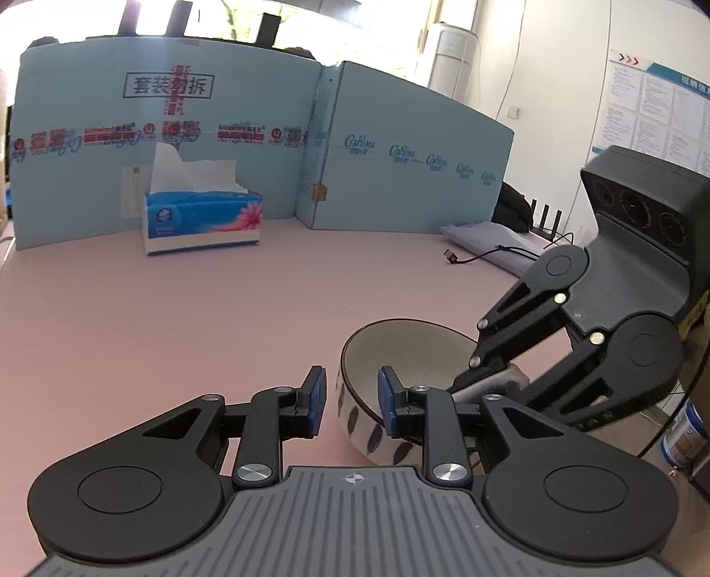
> What's the straight distance from the blue cardboard screen @ (177, 133) over to pixel (543, 216)?
191.5 centimeters
> What's the straight distance from the bowl @ (399, 350) over to the blue tissue box @ (202, 217)?
29.5 centimeters
> What's the straight distance from pixel (450, 150) over to pixel (305, 275)?
42.2 centimeters
> What's the straight distance from pixel (175, 91) over to pixel (281, 96)?
17.2 centimeters
> What's the straight distance from pixel (178, 230) over to pixel (194, 139)?
15.8 centimeters
